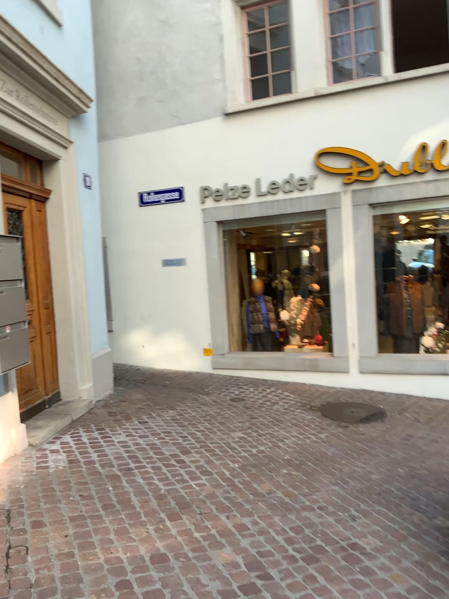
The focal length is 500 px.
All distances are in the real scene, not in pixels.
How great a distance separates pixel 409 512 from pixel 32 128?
419cm

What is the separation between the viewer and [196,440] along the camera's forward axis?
438 centimetres

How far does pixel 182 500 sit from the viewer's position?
3.19m

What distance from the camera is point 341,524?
9.88ft

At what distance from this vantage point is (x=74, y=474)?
350 centimetres

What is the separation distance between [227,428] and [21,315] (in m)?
2.20

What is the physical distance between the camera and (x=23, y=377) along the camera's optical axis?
14.9 ft

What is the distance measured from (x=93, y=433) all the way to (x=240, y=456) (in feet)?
4.32

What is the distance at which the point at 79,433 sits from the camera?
4348 mm

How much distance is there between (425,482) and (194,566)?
6.83ft

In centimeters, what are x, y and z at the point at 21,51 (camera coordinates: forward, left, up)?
(407, 166, 200)

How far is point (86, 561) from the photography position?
8.14ft

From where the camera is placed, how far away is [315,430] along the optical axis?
4871 millimetres

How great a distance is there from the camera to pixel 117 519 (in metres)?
2.91

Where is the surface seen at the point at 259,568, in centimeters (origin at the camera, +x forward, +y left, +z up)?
(251, -17, -135)

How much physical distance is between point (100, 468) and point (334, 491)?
5.50 ft

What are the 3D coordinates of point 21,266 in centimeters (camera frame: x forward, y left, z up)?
(360, 147, 22)
